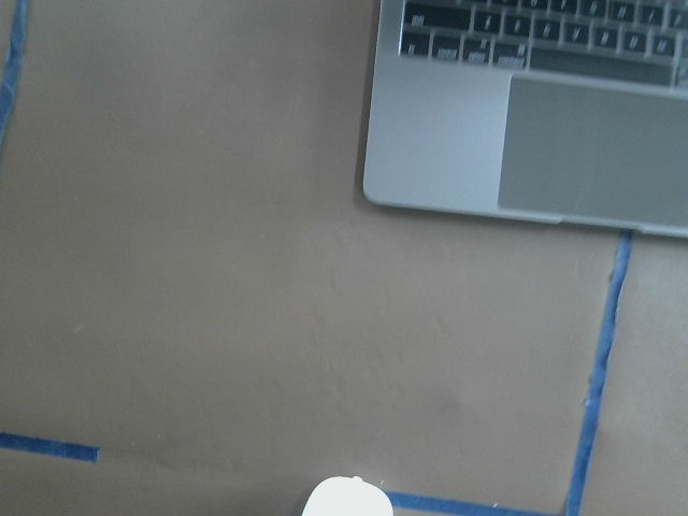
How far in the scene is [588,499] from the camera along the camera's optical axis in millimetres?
325

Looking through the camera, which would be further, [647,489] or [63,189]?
[647,489]

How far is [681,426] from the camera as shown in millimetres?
328

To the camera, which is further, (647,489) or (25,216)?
(647,489)

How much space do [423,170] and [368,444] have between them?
176mm

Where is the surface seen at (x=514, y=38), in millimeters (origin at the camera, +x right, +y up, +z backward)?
(106, 139, -312)

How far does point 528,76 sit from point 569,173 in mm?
66

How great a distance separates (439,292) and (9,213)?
269 mm

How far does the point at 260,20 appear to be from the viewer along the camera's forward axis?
308mm

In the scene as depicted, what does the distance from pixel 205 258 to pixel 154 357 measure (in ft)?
0.226

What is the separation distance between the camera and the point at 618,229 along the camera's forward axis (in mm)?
323

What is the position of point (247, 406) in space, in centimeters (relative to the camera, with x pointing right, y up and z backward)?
(-6.0, -9.1, -31.3)

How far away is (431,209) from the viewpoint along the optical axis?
31.3cm

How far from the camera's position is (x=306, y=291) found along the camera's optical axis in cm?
31.4

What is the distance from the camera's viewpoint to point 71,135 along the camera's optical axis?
0.304m

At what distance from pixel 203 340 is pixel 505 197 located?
0.209 meters

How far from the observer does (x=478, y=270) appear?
31.9 cm

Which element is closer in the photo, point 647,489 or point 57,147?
point 57,147

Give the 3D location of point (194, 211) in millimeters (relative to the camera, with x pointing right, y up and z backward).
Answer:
(-93, 31, -309)

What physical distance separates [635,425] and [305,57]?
1.044 feet

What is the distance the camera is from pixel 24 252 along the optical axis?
30.4 cm
